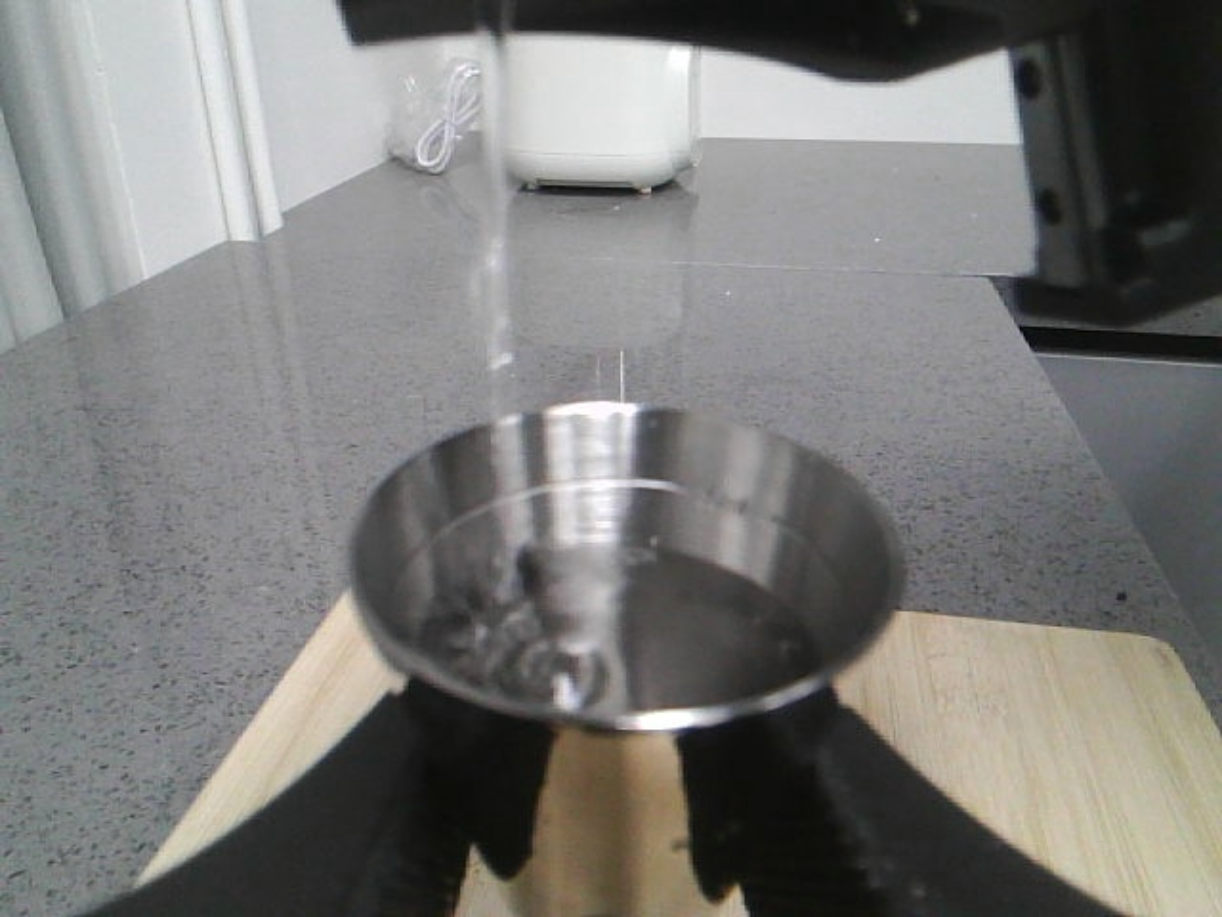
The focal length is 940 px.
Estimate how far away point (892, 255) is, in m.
0.777
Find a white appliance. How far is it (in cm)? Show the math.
Position in the image: (600, 109)
Opposite edges: (506, 109), (697, 116)
Apparent size = sqrt((697 - 506)**2 + (116 - 109)**2) = 191 px
Real size ~ 19.4 cm
Distance = focal length * real size / apparent size = 940 * 19.4 / 191 = 95.5 cm
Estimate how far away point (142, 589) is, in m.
0.367
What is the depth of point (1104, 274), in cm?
10.8
